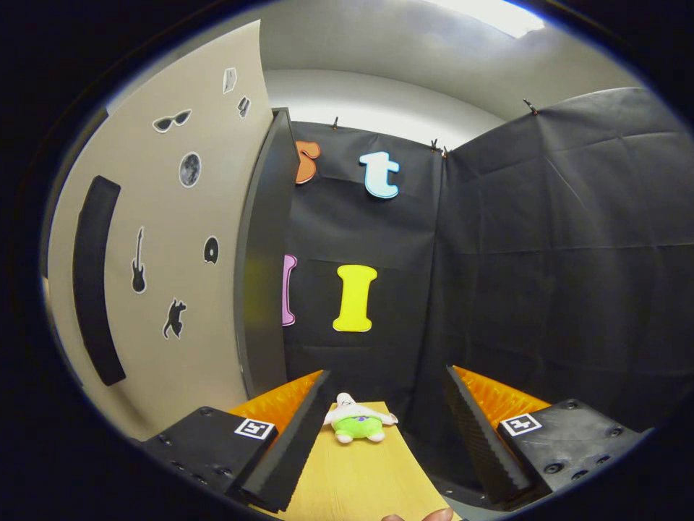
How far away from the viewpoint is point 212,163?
25.7 cm

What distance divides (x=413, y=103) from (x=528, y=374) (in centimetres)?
167.7

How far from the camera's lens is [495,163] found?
2.284 ft

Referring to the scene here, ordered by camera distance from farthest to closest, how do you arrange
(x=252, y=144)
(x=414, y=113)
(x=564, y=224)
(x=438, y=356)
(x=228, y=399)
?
1. (x=414, y=113)
2. (x=438, y=356)
3. (x=564, y=224)
4. (x=252, y=144)
5. (x=228, y=399)

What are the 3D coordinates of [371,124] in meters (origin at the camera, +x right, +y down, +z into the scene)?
(0.099, -0.819, 1.036)

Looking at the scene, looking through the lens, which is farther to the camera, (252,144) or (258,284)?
(258,284)

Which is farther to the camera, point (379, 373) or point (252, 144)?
point (379, 373)

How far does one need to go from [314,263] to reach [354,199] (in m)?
0.354

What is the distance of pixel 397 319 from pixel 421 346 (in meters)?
0.225

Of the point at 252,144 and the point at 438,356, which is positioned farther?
the point at 438,356

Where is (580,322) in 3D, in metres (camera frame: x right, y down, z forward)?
(0.582, 0.180, 0.342)

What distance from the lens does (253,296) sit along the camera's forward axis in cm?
44.7

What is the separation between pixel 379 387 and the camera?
98.7cm

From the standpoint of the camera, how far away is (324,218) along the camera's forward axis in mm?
952

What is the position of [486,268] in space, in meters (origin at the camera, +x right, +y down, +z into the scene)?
(0.497, 0.032, 0.724)

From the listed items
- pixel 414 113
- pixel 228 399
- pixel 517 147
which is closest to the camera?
pixel 228 399

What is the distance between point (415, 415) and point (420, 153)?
5.256ft

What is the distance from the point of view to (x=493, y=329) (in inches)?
25.37

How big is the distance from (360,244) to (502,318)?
0.651m

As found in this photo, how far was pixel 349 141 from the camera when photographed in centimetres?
97.1

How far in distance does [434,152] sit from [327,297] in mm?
1001

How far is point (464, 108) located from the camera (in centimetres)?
121.4

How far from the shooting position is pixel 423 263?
1.033 meters
